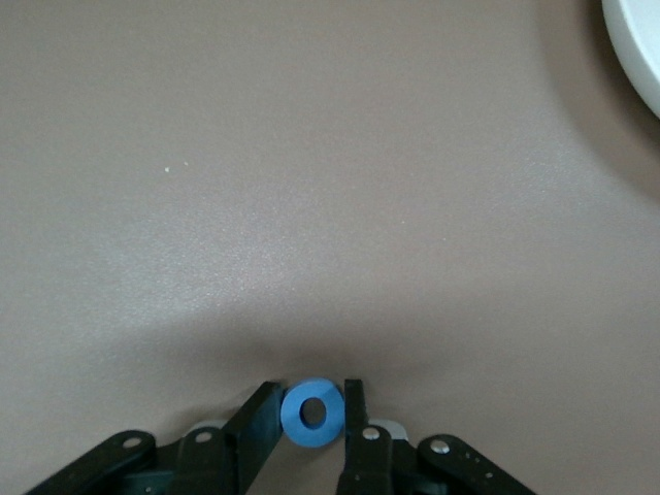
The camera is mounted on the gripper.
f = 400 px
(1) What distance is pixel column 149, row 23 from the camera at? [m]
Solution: 0.168 metres
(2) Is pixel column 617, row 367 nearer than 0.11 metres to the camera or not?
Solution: no
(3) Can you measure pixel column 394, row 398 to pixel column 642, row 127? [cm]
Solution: 18.4 centimetres
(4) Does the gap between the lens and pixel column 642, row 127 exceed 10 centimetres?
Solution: yes
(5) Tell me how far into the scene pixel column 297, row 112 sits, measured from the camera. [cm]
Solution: 17.3 centimetres
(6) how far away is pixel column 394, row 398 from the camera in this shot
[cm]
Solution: 16.3 centimetres
